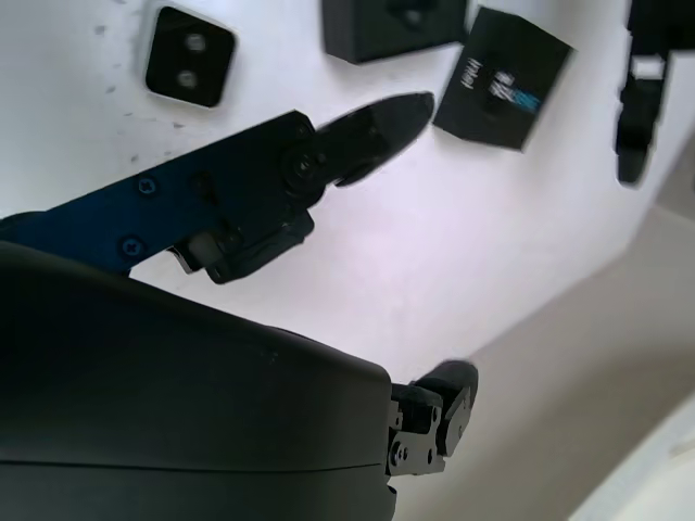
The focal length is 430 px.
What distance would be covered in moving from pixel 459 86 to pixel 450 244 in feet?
0.687

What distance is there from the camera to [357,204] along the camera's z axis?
371 mm

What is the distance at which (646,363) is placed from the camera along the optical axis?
936mm

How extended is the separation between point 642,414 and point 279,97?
0.969m

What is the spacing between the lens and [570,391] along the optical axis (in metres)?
0.943

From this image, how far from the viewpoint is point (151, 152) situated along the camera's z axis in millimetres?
246

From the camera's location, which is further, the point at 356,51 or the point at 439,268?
the point at 439,268

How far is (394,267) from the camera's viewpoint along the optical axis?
461 millimetres

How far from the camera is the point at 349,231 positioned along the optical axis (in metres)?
0.385

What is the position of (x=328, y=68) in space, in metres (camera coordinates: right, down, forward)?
(-0.019, -0.127, 0.280)

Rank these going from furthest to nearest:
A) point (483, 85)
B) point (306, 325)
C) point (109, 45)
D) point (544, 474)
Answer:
point (544, 474) > point (306, 325) > point (483, 85) > point (109, 45)

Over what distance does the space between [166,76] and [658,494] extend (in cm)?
81.3

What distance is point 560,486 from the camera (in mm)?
815

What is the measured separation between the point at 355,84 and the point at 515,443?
85.6 cm

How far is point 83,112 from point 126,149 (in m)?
0.028

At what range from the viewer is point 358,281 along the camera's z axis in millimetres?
438

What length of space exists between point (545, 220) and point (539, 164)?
132 mm

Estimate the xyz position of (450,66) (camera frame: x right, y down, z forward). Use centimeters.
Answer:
(7.4, -15.4, 33.7)

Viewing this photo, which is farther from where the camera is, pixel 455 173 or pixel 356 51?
pixel 455 173

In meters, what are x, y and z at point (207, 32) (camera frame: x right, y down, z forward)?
(-0.076, -0.117, 0.216)

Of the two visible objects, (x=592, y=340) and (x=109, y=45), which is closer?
(x=109, y=45)

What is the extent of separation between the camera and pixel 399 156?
36.7 centimetres

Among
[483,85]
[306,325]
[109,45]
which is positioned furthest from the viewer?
[306,325]
